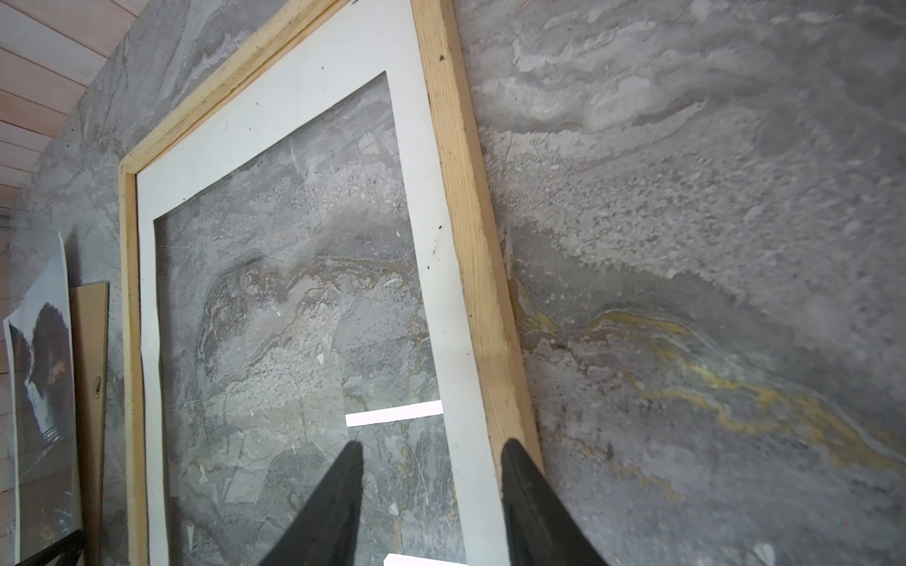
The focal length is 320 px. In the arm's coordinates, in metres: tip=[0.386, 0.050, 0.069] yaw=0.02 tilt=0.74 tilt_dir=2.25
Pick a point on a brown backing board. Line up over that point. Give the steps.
Brown backing board: at (501, 364)
Going straight down, the gripper lands at: (487, 407)
Gap right in the image: about 0.012 m
Gap up in the image: about 0.021 m
Image right, in the arm's axes = (cos(yaw), sin(yaw)) = (cos(0.02), sin(0.02)) = (1.000, 0.020)
Image up, in the arm's axes = (-sin(yaw), cos(yaw)) = (-0.020, 1.000)
Move = gap right * image right + gap up * image up = 0.012 * (1.000, 0.020) + 0.021 * (-0.020, 1.000) = (0.012, 0.021) m
Target = tip + move = (0.386, 0.050) + (0.012, 0.021) = (0.398, 0.071) m
Length of the move = sqrt(0.012^2 + 0.021^2) = 0.024 m
Already lined up (within 0.02 m)? 0.024 >= 0.02, so no
